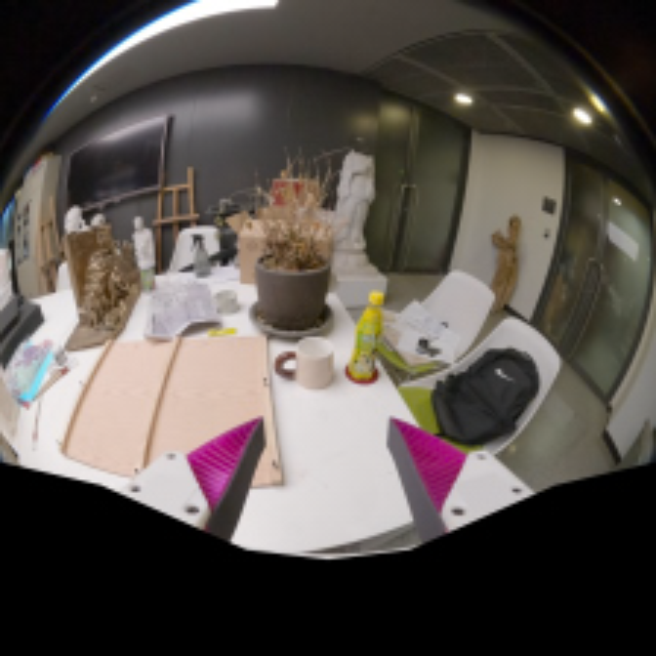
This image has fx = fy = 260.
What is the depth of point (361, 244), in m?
2.561
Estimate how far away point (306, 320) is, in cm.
76.1
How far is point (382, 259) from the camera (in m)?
3.447
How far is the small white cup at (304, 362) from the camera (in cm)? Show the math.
Physical span ≈ 11.8 cm
Edge pixels: (304, 338), (304, 388)
Span in pixels = 388 - 338 = 50 px
Distance from the camera = focal length * physical span / span in pixels = 260 * 11.8 / 50 = 61.4 cm
